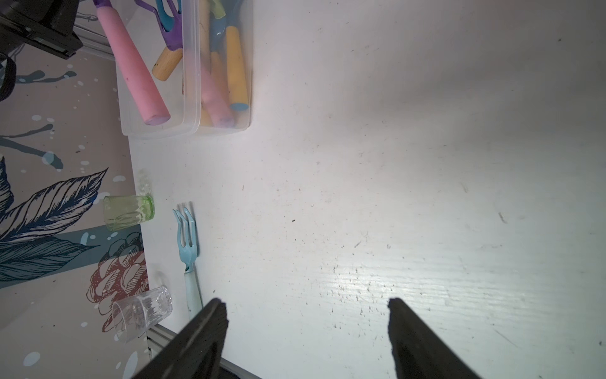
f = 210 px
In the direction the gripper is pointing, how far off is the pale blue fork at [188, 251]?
Around 25.6 centimeters to go.
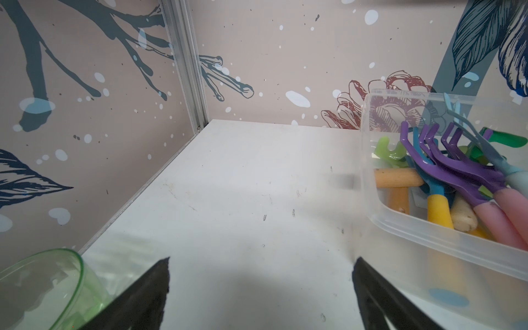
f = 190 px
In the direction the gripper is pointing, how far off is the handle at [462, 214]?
Around 8.6 centimeters to go.
